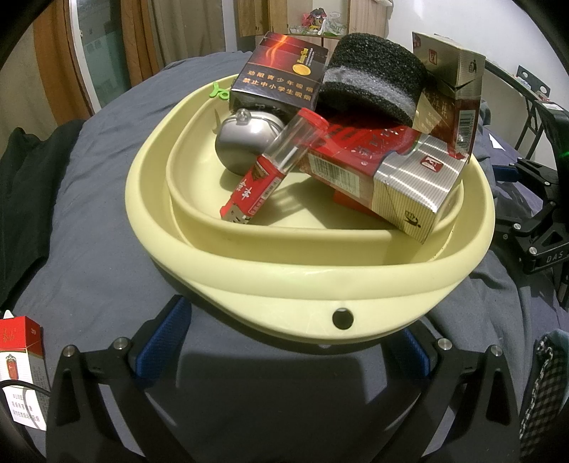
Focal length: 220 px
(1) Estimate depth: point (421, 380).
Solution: Approx. 2.5 in.
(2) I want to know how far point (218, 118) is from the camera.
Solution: Approx. 7.6 in.
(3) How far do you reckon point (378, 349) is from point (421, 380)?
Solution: Approx. 1.4 in.
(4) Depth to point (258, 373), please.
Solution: Approx. 3.7 in.
